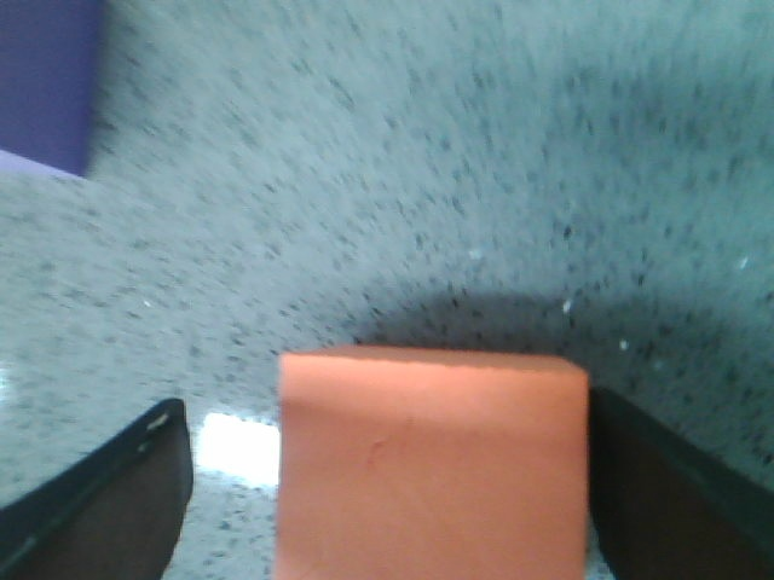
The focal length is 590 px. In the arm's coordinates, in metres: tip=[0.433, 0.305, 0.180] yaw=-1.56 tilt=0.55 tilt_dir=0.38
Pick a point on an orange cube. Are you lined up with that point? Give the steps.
Orange cube: pixel (432, 465)
Spot straight below the gripper: (398, 439)
Error right in the image: about 0.007 m
Error up in the image: about -0.004 m
Image right, in the arm's axes = (cos(yaw), sin(yaw)) = (cos(-1.56), sin(-1.56)) = (0.011, -1.000)
Image up, in the arm's axes = (-sin(yaw), cos(yaw)) = (1.000, 0.011)
Move = error right * image right + error up * image up = 0.007 * (0.011, -1.000) + (-0.004) * (1.000, 0.011) = (-0.004, -0.007) m
Target = tip + move = (0.433, 0.305) + (-0.004, -0.007) = (0.429, 0.298) m
Length of the move = sqrt((-0.004)^2 + (-0.007)^2) = 0.008 m
Lined up (within 0.02 m)? 0.008 < 0.02, so yes
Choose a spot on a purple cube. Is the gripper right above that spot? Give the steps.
Purple cube: pixel (50, 83)
Spot straight below the gripper: (398, 439)
Error right in the image: about -0.105 m
Error up in the image: about 0.098 m
Image right, in the arm's axes = (cos(yaw), sin(yaw)) = (cos(-1.56), sin(-1.56)) = (0.011, -1.000)
Image up, in the arm's axes = (-sin(yaw), cos(yaw)) = (1.000, 0.011)
Move = error right * image right + error up * image up = -0.105 * (0.011, -1.000) + 0.098 * (1.000, 0.011) = (0.097, 0.106) m
Target = tip + move = (0.433, 0.305) + (0.097, 0.106) = (0.530, 0.411) m
Length of the move = sqrt(0.097^2 + 0.106^2) = 0.144 m
Lined up (within 0.02 m)? 0.144 >= 0.02, so no
